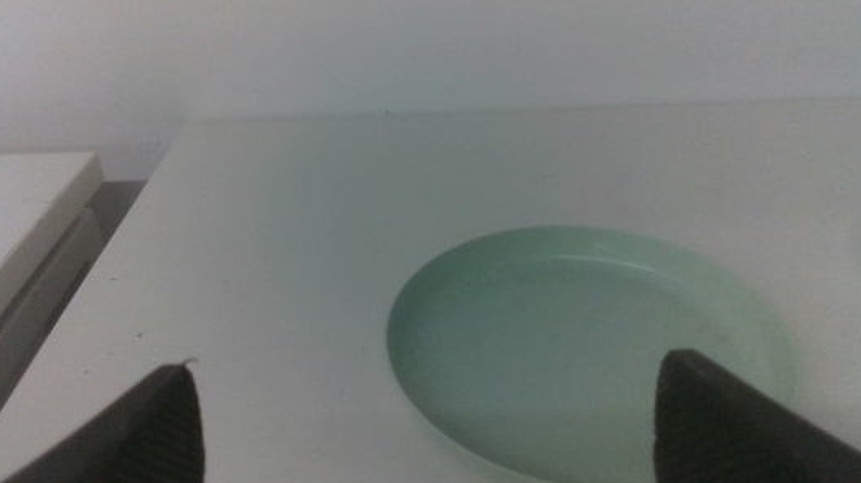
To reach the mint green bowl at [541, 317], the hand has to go right.
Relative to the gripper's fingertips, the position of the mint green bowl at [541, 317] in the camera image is higher.
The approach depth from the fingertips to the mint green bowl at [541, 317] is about 25 centimetres.
